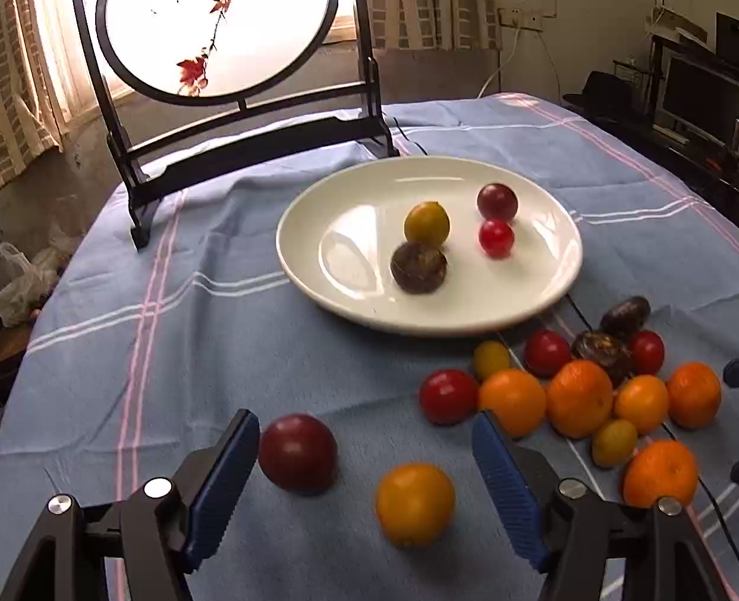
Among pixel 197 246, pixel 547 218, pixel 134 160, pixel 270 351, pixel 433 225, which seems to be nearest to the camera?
pixel 270 351

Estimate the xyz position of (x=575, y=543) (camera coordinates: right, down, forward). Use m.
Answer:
(0.041, 0.047, 0.051)

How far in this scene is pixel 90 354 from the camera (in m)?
0.25

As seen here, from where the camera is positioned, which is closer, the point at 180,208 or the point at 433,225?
the point at 433,225

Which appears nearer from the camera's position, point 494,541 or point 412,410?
point 494,541

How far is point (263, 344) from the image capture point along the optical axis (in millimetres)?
252

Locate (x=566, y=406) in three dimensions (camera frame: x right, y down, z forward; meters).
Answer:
(0.104, 0.054, 0.167)

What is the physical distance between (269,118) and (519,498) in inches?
46.84

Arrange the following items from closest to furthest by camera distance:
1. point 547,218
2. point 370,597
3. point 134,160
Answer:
point 370,597
point 547,218
point 134,160

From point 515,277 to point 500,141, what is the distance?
1.111 feet

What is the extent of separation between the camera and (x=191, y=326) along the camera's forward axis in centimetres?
24.9

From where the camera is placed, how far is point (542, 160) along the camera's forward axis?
17.83 inches

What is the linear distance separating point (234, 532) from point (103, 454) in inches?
4.75

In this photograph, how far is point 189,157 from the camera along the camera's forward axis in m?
0.42

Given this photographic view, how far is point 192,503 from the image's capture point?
0.213 ft

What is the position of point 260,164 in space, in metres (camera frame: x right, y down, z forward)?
(-0.159, -0.202, 0.497)

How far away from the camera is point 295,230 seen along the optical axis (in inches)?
12.25

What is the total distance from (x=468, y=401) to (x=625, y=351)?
0.379ft

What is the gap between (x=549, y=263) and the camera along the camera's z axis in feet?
0.90

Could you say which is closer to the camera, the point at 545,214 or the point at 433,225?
the point at 433,225

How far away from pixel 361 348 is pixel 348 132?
0.35 metres

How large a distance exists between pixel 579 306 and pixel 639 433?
0.12 meters

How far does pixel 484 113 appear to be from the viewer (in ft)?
2.02
